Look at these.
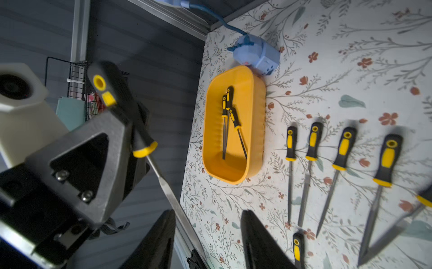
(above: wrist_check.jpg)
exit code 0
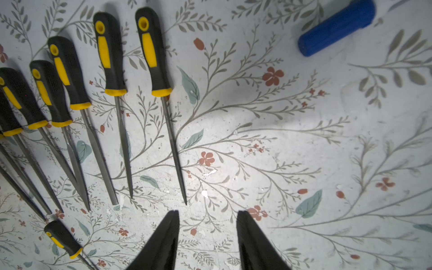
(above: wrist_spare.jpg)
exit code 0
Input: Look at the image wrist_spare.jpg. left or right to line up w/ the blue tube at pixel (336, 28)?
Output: Right
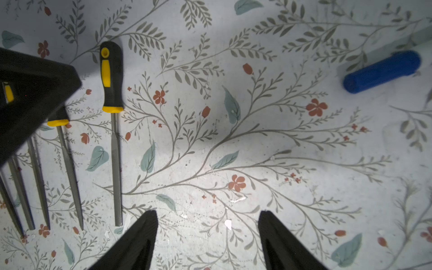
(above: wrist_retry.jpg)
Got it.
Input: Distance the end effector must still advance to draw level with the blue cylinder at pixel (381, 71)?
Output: 5.2 cm
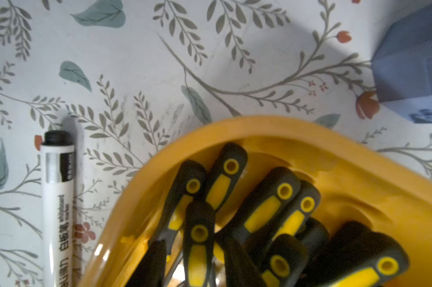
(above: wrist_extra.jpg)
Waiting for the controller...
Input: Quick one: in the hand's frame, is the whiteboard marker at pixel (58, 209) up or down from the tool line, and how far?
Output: Up 0.9 cm
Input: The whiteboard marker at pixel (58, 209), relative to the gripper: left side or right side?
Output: Left
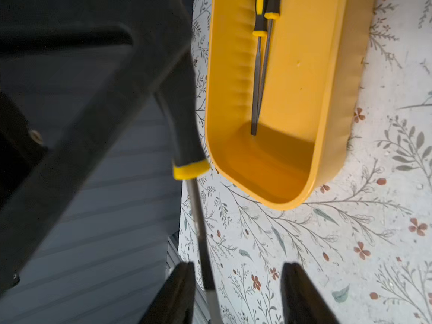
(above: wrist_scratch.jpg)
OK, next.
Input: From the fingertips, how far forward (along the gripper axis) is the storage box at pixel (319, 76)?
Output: 19.0 cm
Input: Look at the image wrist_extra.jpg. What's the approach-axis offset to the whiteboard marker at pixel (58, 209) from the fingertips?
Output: 1.8 cm
